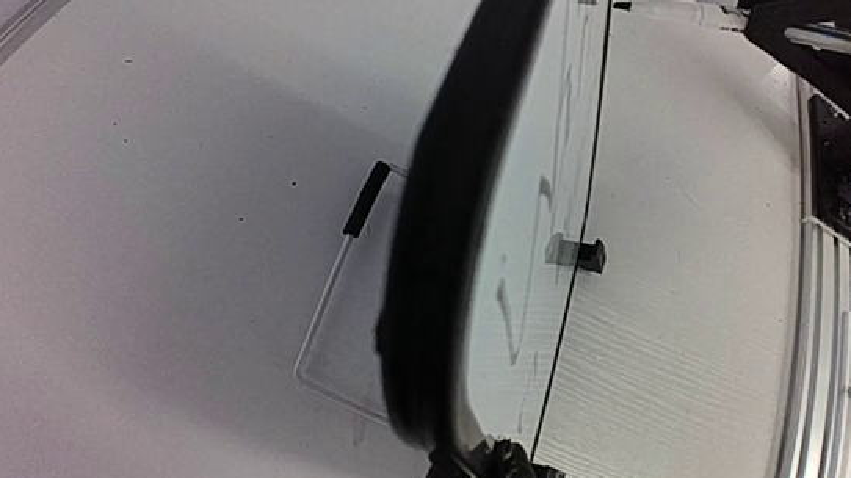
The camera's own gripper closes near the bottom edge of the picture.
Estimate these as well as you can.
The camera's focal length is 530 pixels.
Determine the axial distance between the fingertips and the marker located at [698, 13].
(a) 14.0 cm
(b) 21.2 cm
(a) 14.0 cm

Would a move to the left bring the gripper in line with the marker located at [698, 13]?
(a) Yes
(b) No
(b) No

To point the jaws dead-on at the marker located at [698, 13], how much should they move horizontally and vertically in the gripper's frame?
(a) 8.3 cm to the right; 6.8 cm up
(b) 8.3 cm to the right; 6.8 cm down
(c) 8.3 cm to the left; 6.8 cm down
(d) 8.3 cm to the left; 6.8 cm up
(a) 8.3 cm to the right; 6.8 cm up

